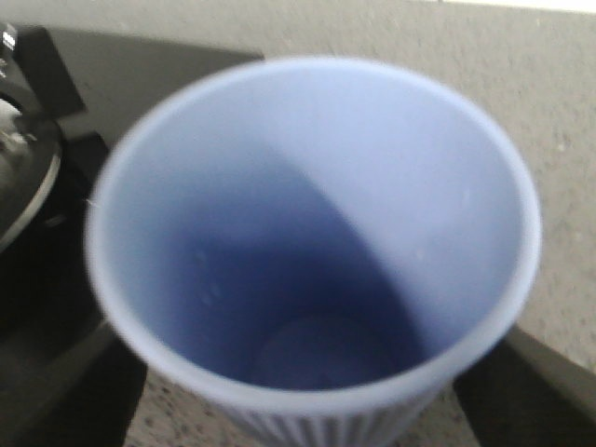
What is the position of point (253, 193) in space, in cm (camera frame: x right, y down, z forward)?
(-1.3, -0.6, 12.7)

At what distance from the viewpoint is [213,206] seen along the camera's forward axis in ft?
0.40

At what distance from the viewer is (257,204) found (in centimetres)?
13.0

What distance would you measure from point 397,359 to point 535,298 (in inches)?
2.76

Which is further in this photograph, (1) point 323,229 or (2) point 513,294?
(1) point 323,229

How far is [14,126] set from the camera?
9.94 inches

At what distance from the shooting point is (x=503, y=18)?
1.089 feet

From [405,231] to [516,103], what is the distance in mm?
190

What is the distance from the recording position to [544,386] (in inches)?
2.99

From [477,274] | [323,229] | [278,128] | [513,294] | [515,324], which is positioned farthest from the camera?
[515,324]

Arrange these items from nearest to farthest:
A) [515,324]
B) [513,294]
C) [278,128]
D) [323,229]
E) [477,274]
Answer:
[513,294] < [477,274] < [278,128] < [323,229] < [515,324]

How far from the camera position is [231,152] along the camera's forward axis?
11.8 cm

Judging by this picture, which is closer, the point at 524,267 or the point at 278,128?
the point at 524,267

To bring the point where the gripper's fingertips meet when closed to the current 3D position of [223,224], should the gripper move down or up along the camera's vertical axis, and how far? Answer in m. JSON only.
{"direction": "up", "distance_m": 0.029}

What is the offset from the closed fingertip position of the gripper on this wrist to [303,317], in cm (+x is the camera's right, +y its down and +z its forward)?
(0.0, 0.9, 6.1)

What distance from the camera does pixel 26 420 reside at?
0.225 feet

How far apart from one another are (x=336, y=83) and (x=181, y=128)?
0.04 metres

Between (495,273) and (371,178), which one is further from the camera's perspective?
(371,178)

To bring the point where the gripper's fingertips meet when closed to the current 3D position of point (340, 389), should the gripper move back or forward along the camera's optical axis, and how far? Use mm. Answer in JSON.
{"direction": "forward", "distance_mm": 46}

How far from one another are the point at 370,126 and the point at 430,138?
0.052ft

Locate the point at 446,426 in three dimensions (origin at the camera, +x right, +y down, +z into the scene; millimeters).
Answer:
(50, 74, 159)

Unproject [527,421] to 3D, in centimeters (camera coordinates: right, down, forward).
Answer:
(4.0, 3.6, 8.1)

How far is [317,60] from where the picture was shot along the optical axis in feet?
0.36

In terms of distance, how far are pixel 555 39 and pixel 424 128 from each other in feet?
0.88

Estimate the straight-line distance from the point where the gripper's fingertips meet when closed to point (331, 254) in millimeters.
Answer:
38

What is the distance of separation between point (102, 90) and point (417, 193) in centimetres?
24.7

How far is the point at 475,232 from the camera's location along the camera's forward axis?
0.10 meters
